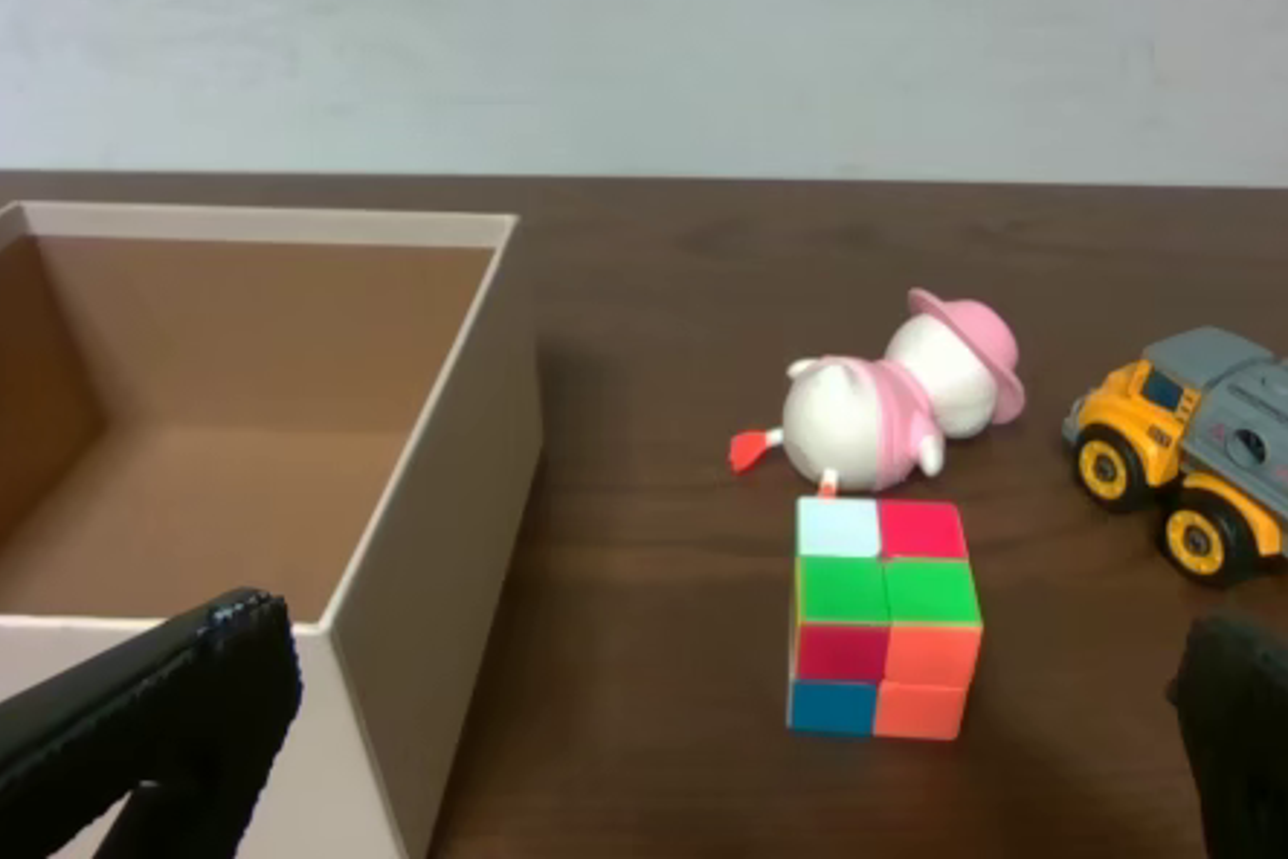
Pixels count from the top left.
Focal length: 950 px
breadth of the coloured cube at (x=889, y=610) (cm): 5
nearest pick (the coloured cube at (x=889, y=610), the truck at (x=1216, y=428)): coloured cube
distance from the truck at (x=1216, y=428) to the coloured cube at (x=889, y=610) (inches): 6
